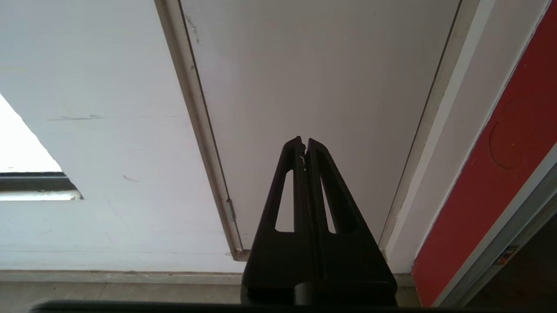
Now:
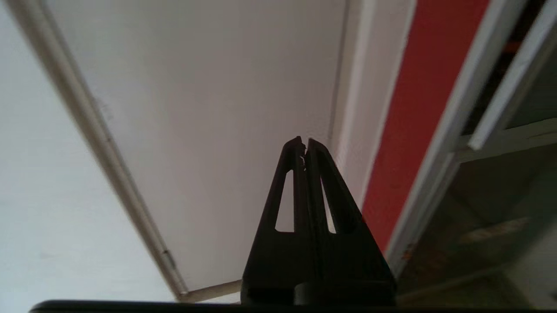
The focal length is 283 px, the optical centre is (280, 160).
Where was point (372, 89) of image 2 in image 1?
[491, 55]
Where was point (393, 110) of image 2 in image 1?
[514, 84]
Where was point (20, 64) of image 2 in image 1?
out of view
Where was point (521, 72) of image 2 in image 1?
out of view
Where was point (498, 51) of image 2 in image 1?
out of view
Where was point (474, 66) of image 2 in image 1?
out of view
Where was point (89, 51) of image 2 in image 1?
out of view
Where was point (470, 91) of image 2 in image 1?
out of view
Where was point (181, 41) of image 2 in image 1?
out of view
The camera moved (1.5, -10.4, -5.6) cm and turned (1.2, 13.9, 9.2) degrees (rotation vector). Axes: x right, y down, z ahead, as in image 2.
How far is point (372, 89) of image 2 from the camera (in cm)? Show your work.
Match in image 1: (491, 55)
Lens distortion: small
Corrected for the turn = (491, 55) rotated by (-1.2, -13.9, -9.2) degrees = (383, 51)
Disparity in y = 51 - 89 = -38 px
Pixels from centre = 51 - 160 = -109 px
Depth = (focal length · move down - pixels from centre · move ahead) / disparity = (283 · (-10.4) - (-109) · (-5.6)) / (-38) = (-2943.2 - 610.4) / (-38) = -3553.6 / (-38) = 93.5 cm
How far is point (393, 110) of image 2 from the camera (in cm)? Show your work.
Match in image 1: (514, 84)
Lens distortion: small
Corrected for the turn = (514, 84) rotated by (-1.2, -13.9, -9.2) degrees = (404, 74)
Disparity in y = 74 - 110 = -36 px
Pixels from centre = 74 - 160 = -86 px
Depth = (focal length · move down - pixels from centre · move ahead) / disparity = (283 · (-10.4) - (-86) · (-5.6)) / (-36) = (-2943.2 - 481.6) / (-36) = -3424.8 / (-36) = 95.1 cm
